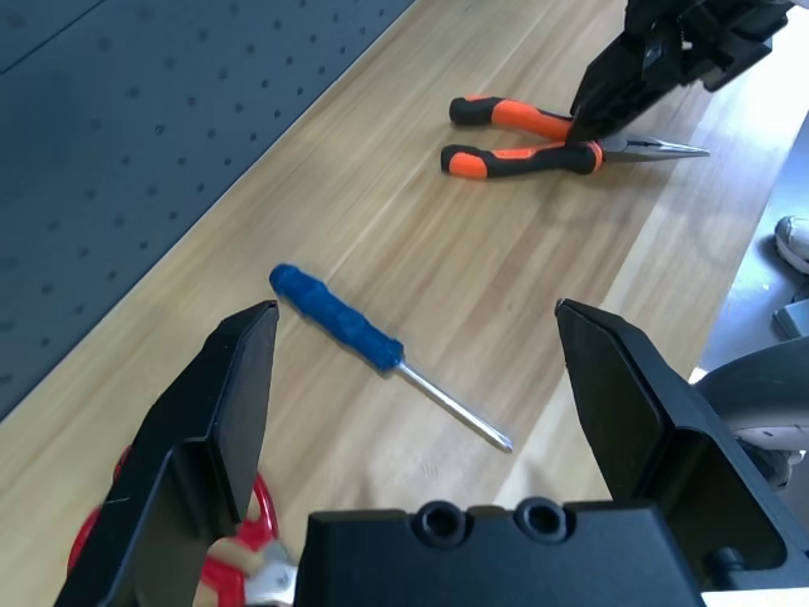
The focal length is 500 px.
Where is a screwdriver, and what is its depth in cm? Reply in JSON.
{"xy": [301, 290], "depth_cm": 26.5}
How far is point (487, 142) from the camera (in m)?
0.32
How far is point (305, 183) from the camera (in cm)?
32.1
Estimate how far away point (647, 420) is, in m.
0.09
